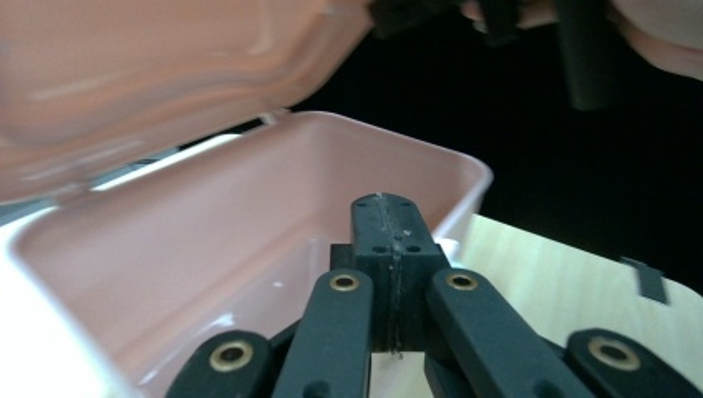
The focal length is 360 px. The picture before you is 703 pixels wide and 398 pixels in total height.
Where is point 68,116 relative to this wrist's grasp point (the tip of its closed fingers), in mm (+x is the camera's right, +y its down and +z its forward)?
(-140, -45, 52)

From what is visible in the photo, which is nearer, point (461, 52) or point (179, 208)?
point (179, 208)

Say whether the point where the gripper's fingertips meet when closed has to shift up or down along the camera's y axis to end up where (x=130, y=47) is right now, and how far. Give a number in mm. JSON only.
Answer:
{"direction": "up", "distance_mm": 85}

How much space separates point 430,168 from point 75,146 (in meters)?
0.21

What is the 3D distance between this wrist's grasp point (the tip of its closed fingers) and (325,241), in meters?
0.24

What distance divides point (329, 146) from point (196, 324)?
0.562 feet

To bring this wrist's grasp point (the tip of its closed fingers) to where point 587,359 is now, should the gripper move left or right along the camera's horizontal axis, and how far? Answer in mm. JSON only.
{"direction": "right", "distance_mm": 25}

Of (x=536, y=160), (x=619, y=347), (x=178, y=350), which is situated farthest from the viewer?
(x=536, y=160)

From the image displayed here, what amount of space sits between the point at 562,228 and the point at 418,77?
0.43 meters

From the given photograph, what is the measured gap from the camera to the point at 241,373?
5.1cm

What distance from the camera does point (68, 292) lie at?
0.18m

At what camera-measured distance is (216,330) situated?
262 mm

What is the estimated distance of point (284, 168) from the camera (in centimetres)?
29.0

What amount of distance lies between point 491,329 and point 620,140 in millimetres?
706

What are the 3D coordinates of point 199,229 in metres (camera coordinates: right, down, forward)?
(-0.102, 0.021, 0.243)

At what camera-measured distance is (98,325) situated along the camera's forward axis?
0.21 metres

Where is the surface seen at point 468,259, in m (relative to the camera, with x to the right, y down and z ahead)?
(0.112, 0.058, 0.343)

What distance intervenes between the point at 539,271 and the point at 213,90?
0.31m

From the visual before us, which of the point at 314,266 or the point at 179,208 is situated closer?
the point at 179,208

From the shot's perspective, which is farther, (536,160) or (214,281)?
(536,160)

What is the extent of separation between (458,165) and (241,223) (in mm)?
163

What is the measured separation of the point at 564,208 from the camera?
2.305ft

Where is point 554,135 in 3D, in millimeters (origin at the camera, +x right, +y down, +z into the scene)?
(375, -118, 660)

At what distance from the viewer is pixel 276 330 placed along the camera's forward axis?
0.870 ft

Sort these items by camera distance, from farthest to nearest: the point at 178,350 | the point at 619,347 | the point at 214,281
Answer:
1. the point at 214,281
2. the point at 178,350
3. the point at 619,347

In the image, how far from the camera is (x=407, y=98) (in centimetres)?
81.1

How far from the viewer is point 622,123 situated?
589mm
